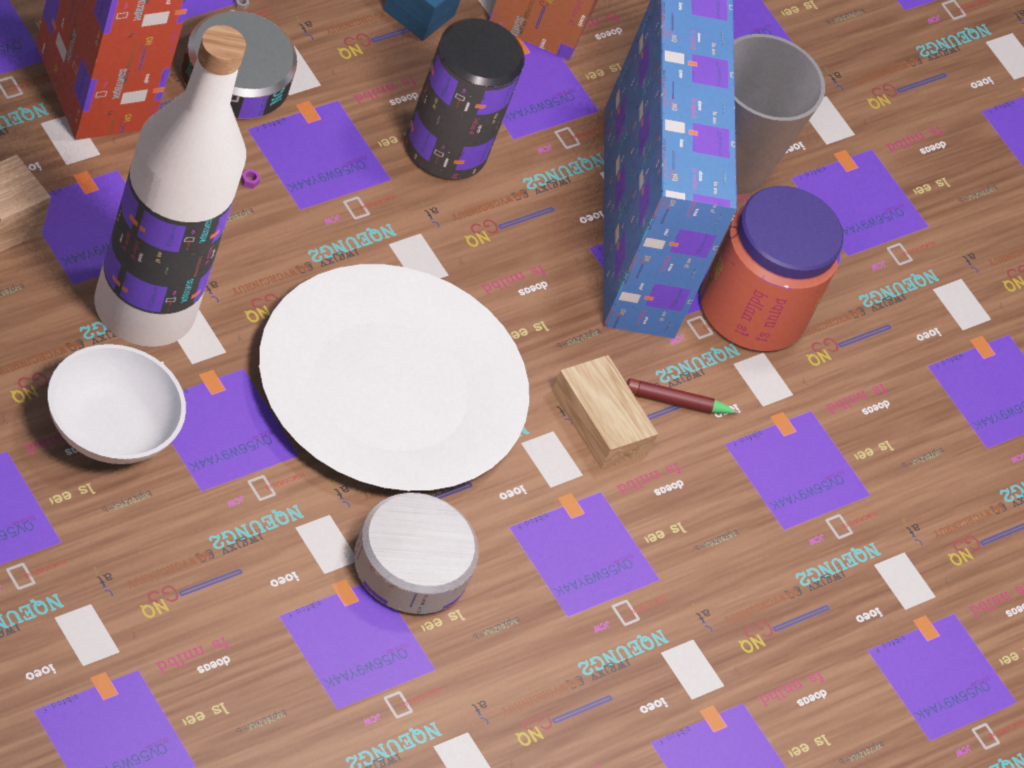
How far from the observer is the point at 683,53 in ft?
9.98

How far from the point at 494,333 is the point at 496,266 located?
0.08 meters

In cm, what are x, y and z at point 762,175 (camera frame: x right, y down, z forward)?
(19.6, -16.3, 317.9)

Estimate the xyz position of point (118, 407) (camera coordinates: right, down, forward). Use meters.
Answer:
(-0.283, 0.017, 2.924)

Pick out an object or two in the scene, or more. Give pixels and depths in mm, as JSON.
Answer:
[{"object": "bottle", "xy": [175, 203], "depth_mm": 2834}, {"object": "box", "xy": [668, 164], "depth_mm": 2974}]

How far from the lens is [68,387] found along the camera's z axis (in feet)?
9.55

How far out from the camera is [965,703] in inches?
116.68

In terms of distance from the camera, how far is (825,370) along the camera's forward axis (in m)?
3.11

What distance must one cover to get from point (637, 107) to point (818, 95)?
0.15 meters

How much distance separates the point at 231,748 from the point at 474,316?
0.42 m

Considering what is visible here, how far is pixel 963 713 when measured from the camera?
2958 millimetres

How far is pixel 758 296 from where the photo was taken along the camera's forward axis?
3052 mm

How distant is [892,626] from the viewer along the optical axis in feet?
9.80

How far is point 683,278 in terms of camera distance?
9.954 feet

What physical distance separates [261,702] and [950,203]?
0.77m
